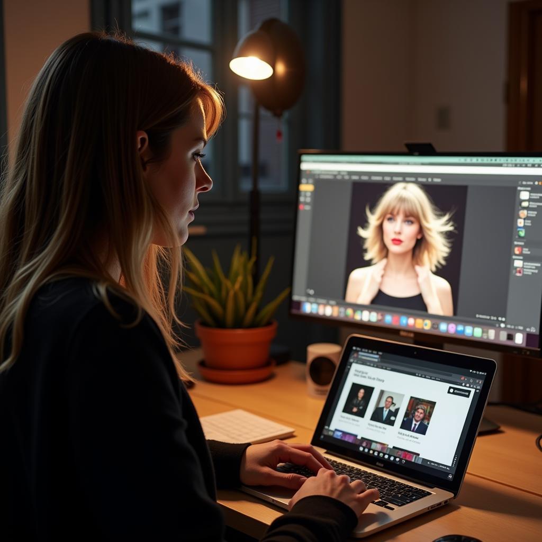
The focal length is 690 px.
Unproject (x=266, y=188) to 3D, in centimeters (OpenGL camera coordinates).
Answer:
(-2, 35, -299)

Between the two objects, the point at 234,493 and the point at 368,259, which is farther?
the point at 368,259

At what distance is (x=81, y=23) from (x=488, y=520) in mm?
1744

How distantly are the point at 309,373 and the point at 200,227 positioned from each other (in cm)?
107

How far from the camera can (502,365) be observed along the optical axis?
9.95 feet

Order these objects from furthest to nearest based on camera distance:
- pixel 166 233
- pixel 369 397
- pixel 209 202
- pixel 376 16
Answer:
1. pixel 376 16
2. pixel 209 202
3. pixel 369 397
4. pixel 166 233

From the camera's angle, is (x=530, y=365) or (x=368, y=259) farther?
(x=530, y=365)

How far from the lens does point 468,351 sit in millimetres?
2646

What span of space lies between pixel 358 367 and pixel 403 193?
0.41 meters

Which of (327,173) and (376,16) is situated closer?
(327,173)

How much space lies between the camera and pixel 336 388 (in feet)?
3.90

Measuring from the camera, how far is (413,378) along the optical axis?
111 cm

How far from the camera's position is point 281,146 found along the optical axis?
3.04m

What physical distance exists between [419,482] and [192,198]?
537 mm

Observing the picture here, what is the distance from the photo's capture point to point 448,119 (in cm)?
317

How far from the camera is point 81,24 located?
80.2 inches

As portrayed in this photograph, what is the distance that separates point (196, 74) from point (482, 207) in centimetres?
61

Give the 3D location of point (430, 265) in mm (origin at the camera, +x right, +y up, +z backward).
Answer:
(313, 10, -1365)

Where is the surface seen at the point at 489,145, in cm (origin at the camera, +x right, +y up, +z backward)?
(95, 55, -302)

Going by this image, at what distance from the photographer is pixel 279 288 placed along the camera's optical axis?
2.86m

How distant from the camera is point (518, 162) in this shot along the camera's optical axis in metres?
1.26

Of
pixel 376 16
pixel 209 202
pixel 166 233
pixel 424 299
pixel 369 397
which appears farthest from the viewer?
pixel 376 16

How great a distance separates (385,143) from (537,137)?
658 mm
